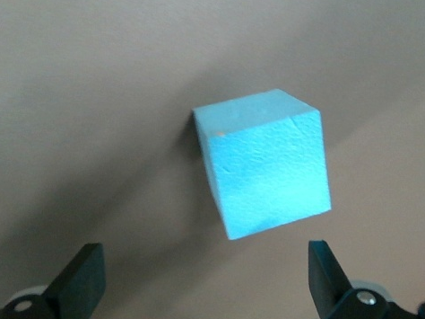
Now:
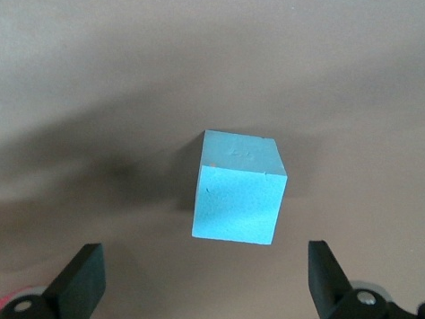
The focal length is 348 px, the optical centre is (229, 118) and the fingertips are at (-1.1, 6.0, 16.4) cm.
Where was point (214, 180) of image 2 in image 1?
[230, 151]
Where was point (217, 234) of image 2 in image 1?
[261, 223]
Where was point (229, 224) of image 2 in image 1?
[271, 203]
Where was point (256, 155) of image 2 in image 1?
[268, 107]
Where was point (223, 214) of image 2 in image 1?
[258, 193]
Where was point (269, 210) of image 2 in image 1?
[313, 165]
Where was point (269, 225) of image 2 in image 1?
[320, 184]
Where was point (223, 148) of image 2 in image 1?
[225, 115]
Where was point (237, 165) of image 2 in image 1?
[251, 123]
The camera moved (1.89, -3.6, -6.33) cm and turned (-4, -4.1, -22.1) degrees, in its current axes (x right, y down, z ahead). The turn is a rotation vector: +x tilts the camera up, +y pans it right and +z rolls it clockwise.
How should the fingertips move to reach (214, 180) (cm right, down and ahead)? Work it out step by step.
Match in image 1: (230, 151)
Lens distortion: small
Corrected for the turn = (230, 151) rotated by (4, 4.1, 22.1) degrees = (246, 130)
Parallax in y = 130 − 180 = -50 px
Pixels from centre = 130 − 118 = 12 px
Depth = (focal length × move down − pixels from centre × move ahead) / parallax = (348 × (-3.6) − 12 × (-6.33)) / (-50) = (-1252.8 − (-75.96)) / (-50) = -1176.84 / (-50) = 23.5 cm
Right of the camera = (x − centre x) × depth / focal length = (214 − 229) × 23.5 / 348 = -1.0 cm
Down from the camera = (y − centre y) × depth / focal length = (180 − 118) × 23.5 / 348 = 4.2 cm
Offset = (right, down, depth) − fingertips = (-1.0, 4.2, 23.5) − (-1.1, 6.0, 16.4) = (0.1, -1.8, 7.1) cm
Between the fingers? no
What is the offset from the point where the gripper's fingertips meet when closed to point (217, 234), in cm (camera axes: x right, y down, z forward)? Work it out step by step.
Match in image 1: (261, 223)
Lens distortion: small
Corrected for the turn = (261, 223) rotated by (4, 4.1, 22.1) degrees = (248, 207)
Parallax in x = 248 − 217 = 31 px
Pixels from centre = 248 − 229 = 19 px
Depth = (focal length × move right − pixels from centre × move ahead) / parallax = (348 × 1.89 − 19 × (-6.33)) / 31 = (657.72 − (-120.27)) / 31 = 777.99 / 31 = 25.1 cm
Right of the camera = (x − centre x) × depth / focal length = (217 − 229) × 25.1 / 348 = -0.9 cm
Down from the camera = (y − centre y) × depth / focal length = (234 − 118) × 25.1 / 348 = 8.4 cm
Offset = (right, down, depth) − fingertips = (-0.9, 8.4, 25.1) − (-1.1, 6.0, 16.4) = (0.2, 2.4, 8.7) cm
Between the fingers? no
